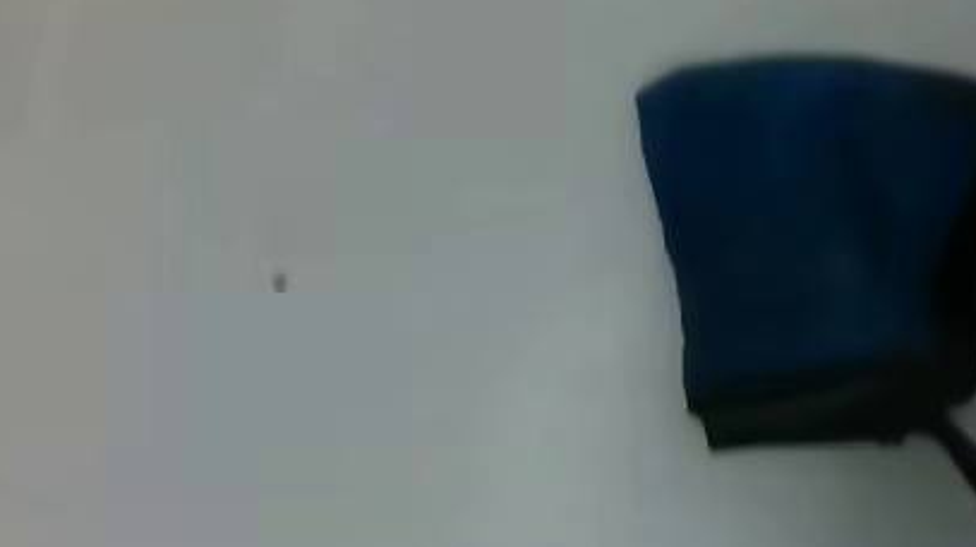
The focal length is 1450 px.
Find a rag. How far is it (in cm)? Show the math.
Position in the image: (823, 243)
Opposite edges: (830, 57), (842, 443)
Apparent size = √((842 − 830)² + (443 − 57)²) = 386 px
Actual size ≈ 11.5 cm
Depth = focal length × actual size / apparent size = 1450 × 11.5 / 386 = 43.2 cm
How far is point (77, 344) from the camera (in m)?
0.462
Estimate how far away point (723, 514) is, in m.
0.453
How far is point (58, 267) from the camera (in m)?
0.460
